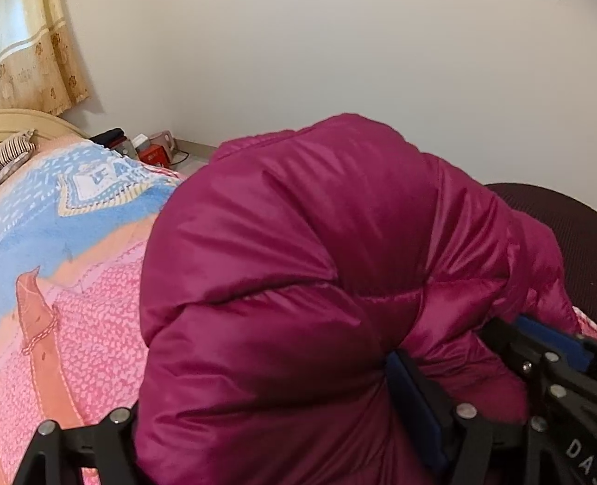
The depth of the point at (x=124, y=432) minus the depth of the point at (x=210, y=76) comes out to -1197 mm.
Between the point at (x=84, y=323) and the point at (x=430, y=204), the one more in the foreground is the point at (x=430, y=204).
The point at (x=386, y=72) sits 787 mm from the camera.
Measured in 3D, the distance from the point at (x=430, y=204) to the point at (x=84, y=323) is 252 mm.
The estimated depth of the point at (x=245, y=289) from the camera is 65 mm.
